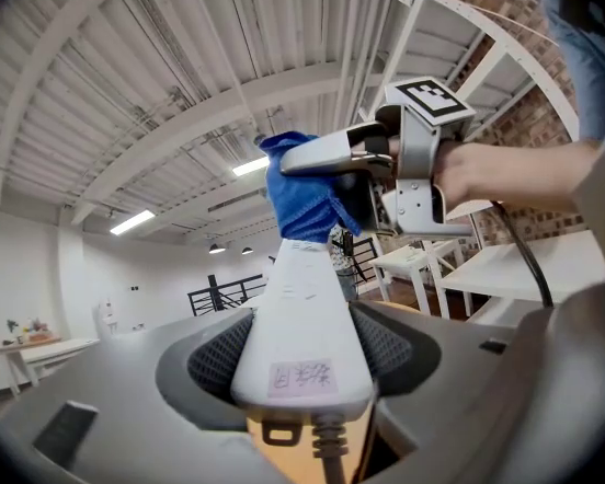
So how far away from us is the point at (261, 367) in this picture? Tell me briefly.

About 0.07 metres from the camera.

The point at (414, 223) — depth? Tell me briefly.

Estimated at 0.11 metres.

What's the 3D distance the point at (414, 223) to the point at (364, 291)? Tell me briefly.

I'd say 3.33 metres.

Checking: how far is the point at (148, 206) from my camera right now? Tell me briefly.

Looks like 2.58 metres.

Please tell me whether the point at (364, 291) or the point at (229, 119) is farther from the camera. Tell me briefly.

It would be the point at (364, 291).

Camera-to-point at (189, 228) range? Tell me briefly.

Roughly 4.06 metres.

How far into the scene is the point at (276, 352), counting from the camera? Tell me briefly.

Maybe 0.08 metres.

